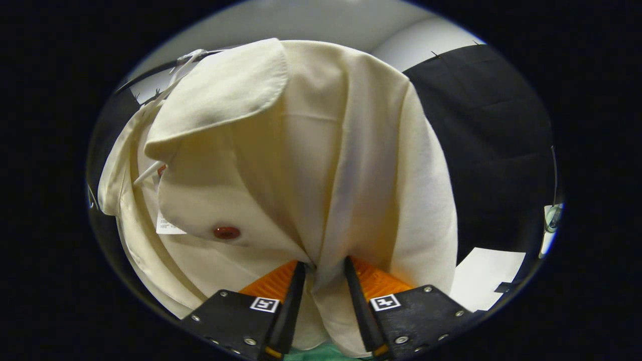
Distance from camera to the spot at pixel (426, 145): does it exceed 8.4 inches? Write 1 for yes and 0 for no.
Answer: 0
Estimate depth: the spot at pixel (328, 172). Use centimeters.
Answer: approx. 9.6 centimeters
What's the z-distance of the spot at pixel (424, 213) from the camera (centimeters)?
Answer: approx. 8.6 centimeters
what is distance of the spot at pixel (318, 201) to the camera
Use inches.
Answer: approx. 4.0 inches
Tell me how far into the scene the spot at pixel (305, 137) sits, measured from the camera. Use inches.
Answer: approx. 3.6 inches
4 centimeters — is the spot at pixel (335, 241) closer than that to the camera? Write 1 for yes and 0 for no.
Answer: 0
